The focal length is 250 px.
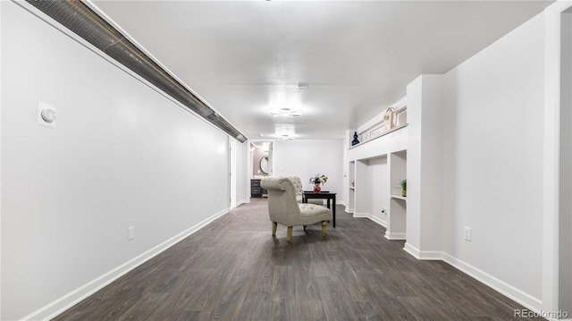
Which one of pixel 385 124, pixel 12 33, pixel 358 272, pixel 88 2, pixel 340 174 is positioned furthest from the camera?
pixel 340 174

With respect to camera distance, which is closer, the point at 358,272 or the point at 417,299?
the point at 417,299

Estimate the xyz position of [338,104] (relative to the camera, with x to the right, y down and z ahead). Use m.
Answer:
(0.92, -0.99, 4.33)

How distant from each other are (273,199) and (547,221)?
3.07 meters

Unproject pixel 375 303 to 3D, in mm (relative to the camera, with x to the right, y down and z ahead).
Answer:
(718, 1142, 1966)

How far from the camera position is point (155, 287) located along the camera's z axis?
2213 mm

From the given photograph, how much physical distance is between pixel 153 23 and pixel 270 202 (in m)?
2.91

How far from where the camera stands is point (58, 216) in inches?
70.0

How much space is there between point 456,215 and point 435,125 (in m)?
1.08

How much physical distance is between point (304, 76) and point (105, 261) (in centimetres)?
283

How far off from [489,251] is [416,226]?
835 mm

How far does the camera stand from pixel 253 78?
10.2 ft

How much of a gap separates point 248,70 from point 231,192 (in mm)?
5112

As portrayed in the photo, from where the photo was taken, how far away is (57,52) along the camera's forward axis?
5.84 feet

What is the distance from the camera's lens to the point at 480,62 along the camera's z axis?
2.47m

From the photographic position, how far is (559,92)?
172cm

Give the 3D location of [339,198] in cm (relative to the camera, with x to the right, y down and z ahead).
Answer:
(188, 133, 872)

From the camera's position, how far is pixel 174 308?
74.0 inches

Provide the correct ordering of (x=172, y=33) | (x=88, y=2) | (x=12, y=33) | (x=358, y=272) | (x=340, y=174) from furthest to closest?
(x=340, y=174)
(x=358, y=272)
(x=172, y=33)
(x=88, y=2)
(x=12, y=33)

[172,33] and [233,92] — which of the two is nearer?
[172,33]

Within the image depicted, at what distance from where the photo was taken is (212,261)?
2.88 m

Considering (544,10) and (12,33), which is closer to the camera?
(12,33)

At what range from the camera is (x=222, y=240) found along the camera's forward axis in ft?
12.3
